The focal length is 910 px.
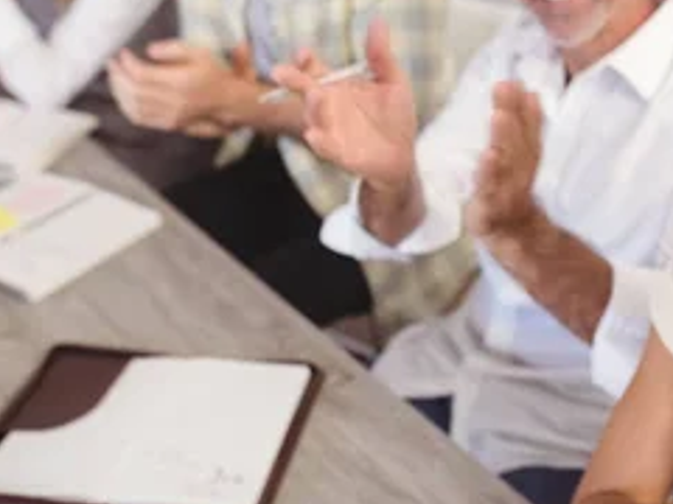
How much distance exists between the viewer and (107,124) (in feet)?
6.69

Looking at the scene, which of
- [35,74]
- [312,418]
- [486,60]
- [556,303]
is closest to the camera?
[312,418]

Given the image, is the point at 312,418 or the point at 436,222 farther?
the point at 436,222

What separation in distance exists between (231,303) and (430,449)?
374 mm

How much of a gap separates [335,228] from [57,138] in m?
0.53

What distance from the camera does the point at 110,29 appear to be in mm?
1929

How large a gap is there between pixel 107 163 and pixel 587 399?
0.88m

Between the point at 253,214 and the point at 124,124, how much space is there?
1.14 ft

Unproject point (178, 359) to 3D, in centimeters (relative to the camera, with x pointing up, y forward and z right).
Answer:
(-12, 114, -17)

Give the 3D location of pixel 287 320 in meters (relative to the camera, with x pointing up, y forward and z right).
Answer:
(-0.08, 1.18, -0.05)

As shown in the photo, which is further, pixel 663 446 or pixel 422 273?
pixel 422 273

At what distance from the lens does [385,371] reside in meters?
1.52

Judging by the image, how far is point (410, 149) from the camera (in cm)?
130

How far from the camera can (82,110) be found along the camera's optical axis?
82.1 inches

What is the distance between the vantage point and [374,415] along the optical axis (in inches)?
39.9

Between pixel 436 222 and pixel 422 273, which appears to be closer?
pixel 436 222

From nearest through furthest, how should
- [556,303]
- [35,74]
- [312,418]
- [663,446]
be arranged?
[663,446] < [312,418] < [556,303] < [35,74]

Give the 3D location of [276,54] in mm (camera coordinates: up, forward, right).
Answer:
(405, 1883, -119)

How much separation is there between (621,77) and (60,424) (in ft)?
2.66

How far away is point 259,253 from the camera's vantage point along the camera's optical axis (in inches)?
76.6

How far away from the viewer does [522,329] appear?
139 cm

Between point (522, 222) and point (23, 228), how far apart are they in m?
0.71

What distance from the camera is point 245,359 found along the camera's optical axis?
1.13 meters
